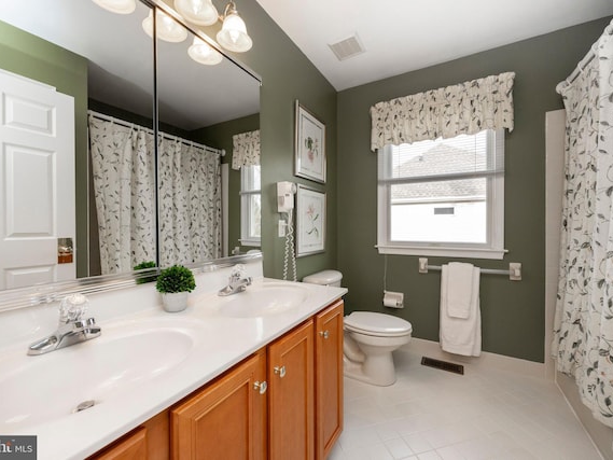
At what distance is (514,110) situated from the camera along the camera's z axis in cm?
202

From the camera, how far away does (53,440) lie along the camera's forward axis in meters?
0.41

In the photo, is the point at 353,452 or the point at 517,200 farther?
the point at 517,200

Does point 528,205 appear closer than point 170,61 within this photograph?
No

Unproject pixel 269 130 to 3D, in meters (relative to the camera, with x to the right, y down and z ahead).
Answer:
(-0.24, -0.65, 1.73)

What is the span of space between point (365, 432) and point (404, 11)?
2583mm

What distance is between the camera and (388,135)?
7.85 feet

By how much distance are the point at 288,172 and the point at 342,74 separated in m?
1.21

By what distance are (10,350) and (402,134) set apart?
2.59 m

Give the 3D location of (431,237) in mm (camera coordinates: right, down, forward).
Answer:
(1099, 67, 2317)

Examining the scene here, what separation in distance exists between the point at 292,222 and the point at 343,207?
868 millimetres

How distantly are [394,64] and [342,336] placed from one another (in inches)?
87.6

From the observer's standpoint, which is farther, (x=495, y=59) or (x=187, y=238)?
(x=495, y=59)

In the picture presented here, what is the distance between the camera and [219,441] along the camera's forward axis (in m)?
0.66

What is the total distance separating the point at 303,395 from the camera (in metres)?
1.04

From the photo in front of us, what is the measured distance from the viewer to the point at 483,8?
1669 mm

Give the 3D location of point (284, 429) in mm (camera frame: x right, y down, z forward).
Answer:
(-76, 702, 927)

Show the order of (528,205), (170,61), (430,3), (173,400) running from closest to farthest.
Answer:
(173,400) → (170,61) → (430,3) → (528,205)

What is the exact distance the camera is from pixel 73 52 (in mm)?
873

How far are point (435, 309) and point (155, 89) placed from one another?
8.13 feet

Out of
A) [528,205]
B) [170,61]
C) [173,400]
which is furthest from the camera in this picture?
[528,205]

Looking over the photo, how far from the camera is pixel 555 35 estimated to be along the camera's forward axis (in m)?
1.88

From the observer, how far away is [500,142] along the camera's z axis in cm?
205
